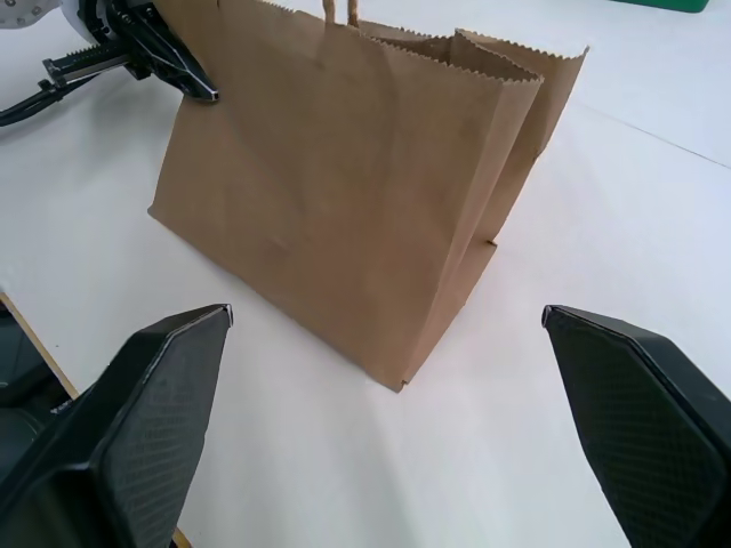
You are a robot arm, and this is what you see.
> Can you tell if the point at column 431, row 498 is closer to the camera than the point at column 118, row 42? (yes/no)
Yes
> What's the camera's distance to the bag at column 342, row 193? I need it in centimeters.
18.9
> camera to the point at column 427, row 525 distance pls
I need it in centimeters.
18.2
